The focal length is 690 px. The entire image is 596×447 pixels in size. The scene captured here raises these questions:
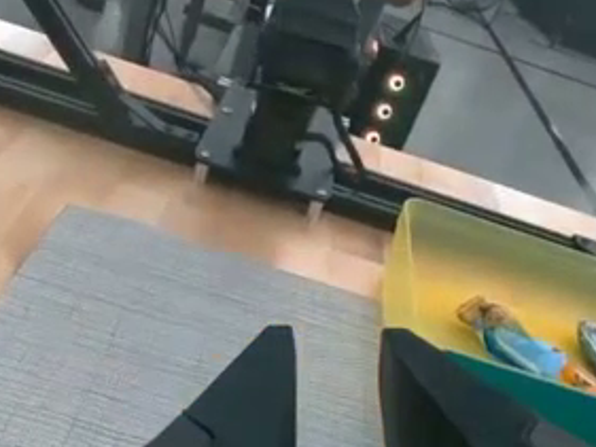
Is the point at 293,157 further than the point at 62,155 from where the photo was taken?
Yes

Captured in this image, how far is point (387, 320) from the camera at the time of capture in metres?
0.507

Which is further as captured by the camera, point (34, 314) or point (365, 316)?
point (365, 316)

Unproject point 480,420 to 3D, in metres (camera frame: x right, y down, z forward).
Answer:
(0.019, 0.021, 0.074)

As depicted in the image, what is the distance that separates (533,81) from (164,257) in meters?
4.475

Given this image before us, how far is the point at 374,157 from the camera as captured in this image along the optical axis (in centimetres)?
76.7

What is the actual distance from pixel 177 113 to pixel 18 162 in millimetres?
169

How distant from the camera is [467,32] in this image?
193.38 inches

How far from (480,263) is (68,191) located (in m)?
0.342

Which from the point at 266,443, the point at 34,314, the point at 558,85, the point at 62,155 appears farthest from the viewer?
the point at 558,85

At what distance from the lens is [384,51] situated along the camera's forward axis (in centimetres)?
245.5

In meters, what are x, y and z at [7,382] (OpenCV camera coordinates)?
(-0.158, 0.086, 0.366)

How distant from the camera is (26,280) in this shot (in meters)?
0.436

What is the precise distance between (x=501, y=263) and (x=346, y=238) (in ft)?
0.435

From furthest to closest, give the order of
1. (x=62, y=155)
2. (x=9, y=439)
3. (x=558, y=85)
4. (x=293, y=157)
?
(x=558, y=85) > (x=293, y=157) > (x=62, y=155) > (x=9, y=439)

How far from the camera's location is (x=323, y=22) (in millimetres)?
563

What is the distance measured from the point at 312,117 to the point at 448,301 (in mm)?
197

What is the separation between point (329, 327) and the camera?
0.494 meters

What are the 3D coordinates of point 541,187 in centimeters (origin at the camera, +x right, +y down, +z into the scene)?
(110.3, -16.0, 318.5)

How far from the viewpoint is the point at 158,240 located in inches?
20.28

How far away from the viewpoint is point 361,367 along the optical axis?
18.48 inches

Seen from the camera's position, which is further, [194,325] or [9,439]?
[194,325]

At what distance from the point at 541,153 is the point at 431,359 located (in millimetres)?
3671
